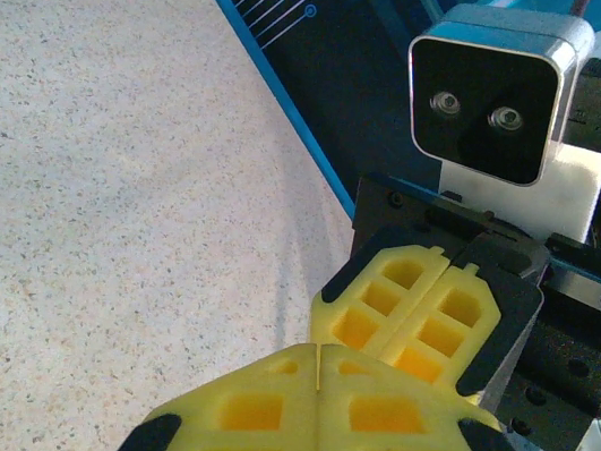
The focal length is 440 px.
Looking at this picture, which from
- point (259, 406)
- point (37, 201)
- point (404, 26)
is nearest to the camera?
point (259, 406)

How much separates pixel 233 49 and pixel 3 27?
1.011 ft

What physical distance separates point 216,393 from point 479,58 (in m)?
0.10

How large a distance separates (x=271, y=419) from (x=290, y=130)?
572 millimetres

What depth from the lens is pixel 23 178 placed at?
286 millimetres

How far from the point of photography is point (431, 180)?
0.65 meters

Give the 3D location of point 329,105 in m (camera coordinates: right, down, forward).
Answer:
(0.045, -0.183, 0.668)

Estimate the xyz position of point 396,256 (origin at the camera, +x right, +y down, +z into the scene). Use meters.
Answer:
(0.029, 0.009, 0.134)

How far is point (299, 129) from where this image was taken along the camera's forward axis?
26.10 inches

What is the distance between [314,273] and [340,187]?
0.22m

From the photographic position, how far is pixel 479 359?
10.7 cm

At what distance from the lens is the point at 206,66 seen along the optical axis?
20.18 inches

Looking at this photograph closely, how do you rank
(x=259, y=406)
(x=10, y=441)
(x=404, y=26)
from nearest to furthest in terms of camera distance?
(x=259, y=406), (x=10, y=441), (x=404, y=26)

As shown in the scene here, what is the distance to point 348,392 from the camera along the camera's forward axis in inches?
2.77

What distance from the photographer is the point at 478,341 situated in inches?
4.34

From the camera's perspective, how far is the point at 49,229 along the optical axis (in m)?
0.29

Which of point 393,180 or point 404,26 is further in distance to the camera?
point 404,26

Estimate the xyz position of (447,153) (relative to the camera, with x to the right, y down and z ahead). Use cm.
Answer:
(4.7, -2.3, 13.8)

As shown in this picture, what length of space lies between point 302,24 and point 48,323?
535 mm

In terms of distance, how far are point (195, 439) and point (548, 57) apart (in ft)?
0.35

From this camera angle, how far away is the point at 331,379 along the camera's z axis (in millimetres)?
75

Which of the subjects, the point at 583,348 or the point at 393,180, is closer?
the point at 583,348

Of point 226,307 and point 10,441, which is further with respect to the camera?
point 226,307
